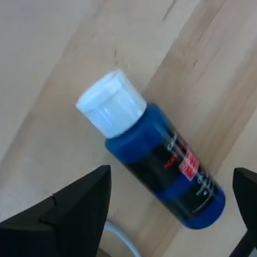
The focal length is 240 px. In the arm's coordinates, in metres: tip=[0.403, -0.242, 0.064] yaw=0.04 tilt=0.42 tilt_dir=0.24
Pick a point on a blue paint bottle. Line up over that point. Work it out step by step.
Blue paint bottle: at (164, 169)
Going straight down, the gripper lands at: (173, 176)
Gap right in the picture: about -0.006 m
Gap up in the picture: about 0.005 m
Picture right, in the arm's axes = (cos(yaw), sin(yaw)) = (cos(0.04), sin(0.04)) = (0.999, 0.040)
Picture up, in the arm's axes = (-sin(yaw), cos(yaw)) = (-0.040, 0.999)
Move = gap right * picture right + gap up * picture up = -0.006 * (0.999, 0.040) + 0.005 * (-0.040, 0.999) = (-0.006, 0.005) m
Goal = tip + move = (0.403, -0.242) + (-0.006, 0.005) = (0.397, -0.237) m
Distance to move = sqrt((-0.006)^2 + 0.005^2) = 0.008 m
Already lined up (within 0.02 m)? 0.008 < 0.02, so yes
